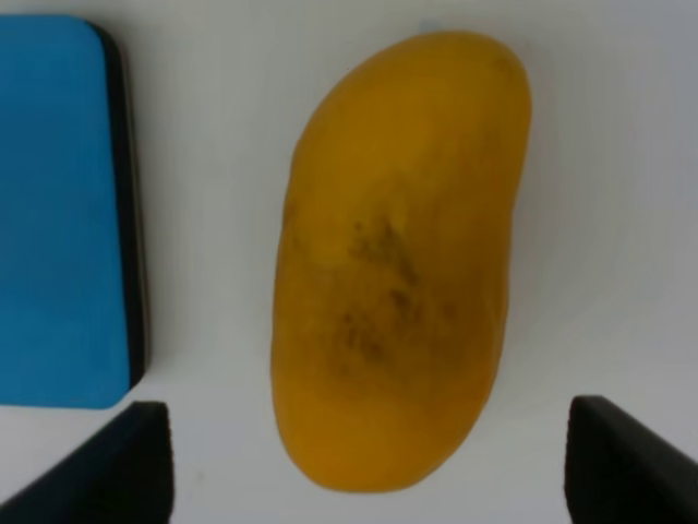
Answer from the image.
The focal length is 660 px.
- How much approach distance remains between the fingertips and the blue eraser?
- Roughly 7.6 centimetres.
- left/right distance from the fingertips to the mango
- Around 0.5 centimetres to the right.
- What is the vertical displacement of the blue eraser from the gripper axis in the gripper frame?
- Approximately 0.1 centimetres up.
